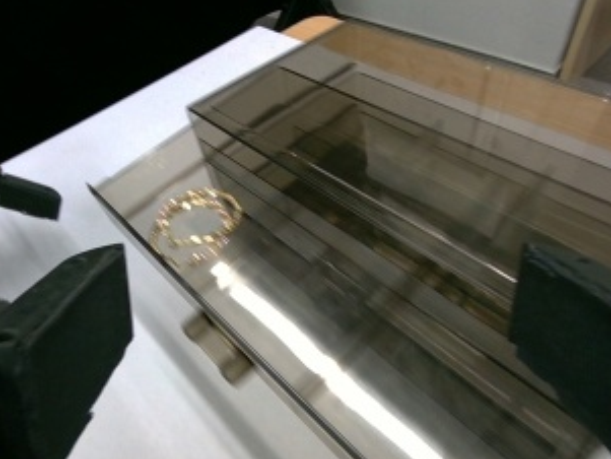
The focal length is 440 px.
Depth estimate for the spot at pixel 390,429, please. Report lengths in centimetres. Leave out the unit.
22.2
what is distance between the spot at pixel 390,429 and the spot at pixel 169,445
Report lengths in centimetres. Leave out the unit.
11.4
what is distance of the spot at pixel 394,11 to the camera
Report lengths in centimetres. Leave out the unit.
152.7
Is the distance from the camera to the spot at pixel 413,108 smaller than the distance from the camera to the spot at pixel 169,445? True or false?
false
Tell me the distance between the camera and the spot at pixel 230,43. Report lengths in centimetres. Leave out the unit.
51.9
